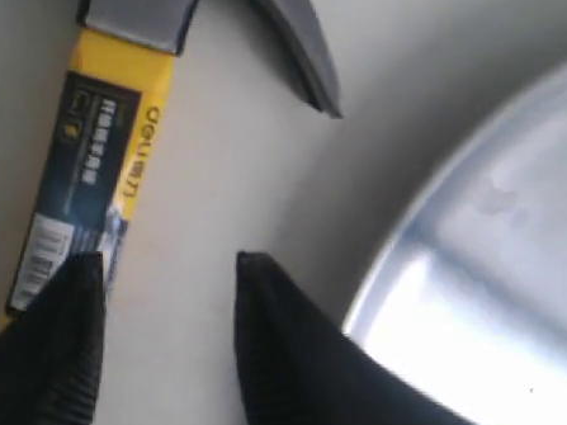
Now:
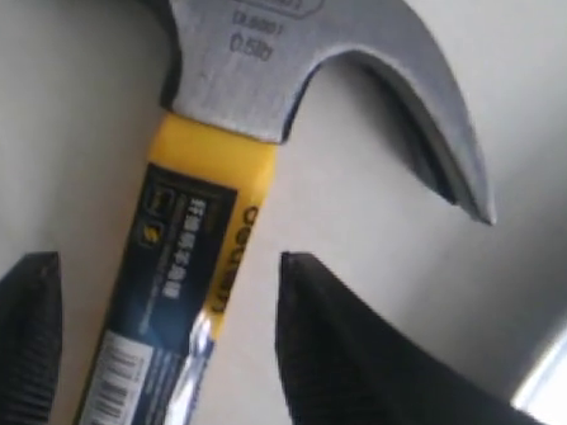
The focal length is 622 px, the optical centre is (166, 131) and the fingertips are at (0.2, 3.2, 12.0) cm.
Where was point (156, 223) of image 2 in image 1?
[75, 120]
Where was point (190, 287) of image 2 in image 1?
[105, 174]
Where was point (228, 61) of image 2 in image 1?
out of view
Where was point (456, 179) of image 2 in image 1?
[316, 84]
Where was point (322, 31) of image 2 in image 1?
out of view
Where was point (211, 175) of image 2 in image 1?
[119, 80]
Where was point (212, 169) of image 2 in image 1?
[120, 74]
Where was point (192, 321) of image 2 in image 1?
[106, 203]
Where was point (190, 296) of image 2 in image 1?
[105, 181]
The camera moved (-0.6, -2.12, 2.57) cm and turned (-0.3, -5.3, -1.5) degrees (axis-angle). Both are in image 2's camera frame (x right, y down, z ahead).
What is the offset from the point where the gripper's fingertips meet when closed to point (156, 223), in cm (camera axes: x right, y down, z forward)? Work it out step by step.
In image 1: (75, 120)
Lens distortion: small
Without the rotation = (75, 120) rotated by (0.3, 5.3, 1.5) degrees = (133, 115)
Shift in y = 115 - 223 = -108 px
Pixels from centre = 115 - 131 = -16 px
Depth = (focal length * move down - pixels from centre * move ahead) / shift = (622 * (-2.12) - (-16) * 2.57) / (-108) = (-1318.64 - (-41.12)) / (-108) = -1277.52 / (-108) = 11.8 cm
Right of the camera = (x - centre x) * depth / focal length = (156 - 166) * 11.8 / 622 = -0.2 cm
Down from the camera = (y - centre y) * depth / focal length = (223 - 131) * 11.8 / 622 = 1.7 cm
From the fingertips = (right, down, depth) - fingertips = (-0.2, 1.7, 11.8) - (0.2, 3.2, 12.0) = (-0.4, -1.5, -0.2) cm
Between the fingers? maybe
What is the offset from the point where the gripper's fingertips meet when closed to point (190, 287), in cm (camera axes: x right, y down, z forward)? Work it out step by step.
In image 1: (105, 174)
Lens distortion: small
Without the rotation = (105, 174) rotated by (0.3, 5.3, 1.5) degrees = (162, 170)
Shift in y = 170 - 287 = -117 px
Pixels from centre = 170 - 131 = 39 px
Depth = (focal length * move down - pixels from centre * move ahead) / shift = (622 * (-2.12) - 39 * 2.57) / (-117) = (-1318.64 - 100.23) / (-117) = -1418.87 / (-117) = 12.1 cm
Right of the camera = (x - centre x) * depth / focal length = (190 - 166) * 12.1 / 622 = 0.5 cm
Down from the camera = (y - centre y) * depth / focal length = (287 - 131) * 12.1 / 622 = 3.0 cm
From the fingertips = (right, down, depth) - fingertips = (0.5, 3.0, 12.1) - (0.2, 3.2, 12.0) = (0.3, -0.2, 0.1) cm
Between the fingers? yes
